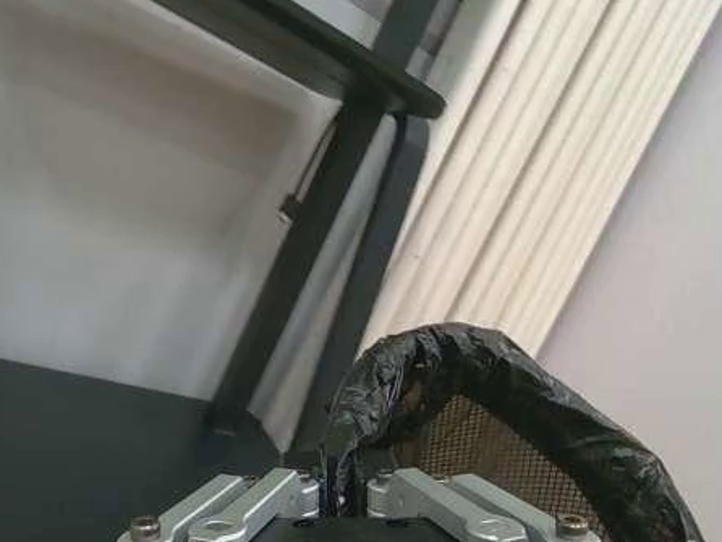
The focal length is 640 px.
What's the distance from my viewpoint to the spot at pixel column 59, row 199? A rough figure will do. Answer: 79 cm
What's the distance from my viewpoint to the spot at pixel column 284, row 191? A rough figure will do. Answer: 93 cm
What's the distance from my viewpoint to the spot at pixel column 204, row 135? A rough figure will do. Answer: 85 cm
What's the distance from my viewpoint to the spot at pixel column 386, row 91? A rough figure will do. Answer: 67 cm
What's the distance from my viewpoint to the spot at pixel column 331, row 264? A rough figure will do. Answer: 92 cm
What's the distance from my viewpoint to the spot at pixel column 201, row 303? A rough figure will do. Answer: 93 cm
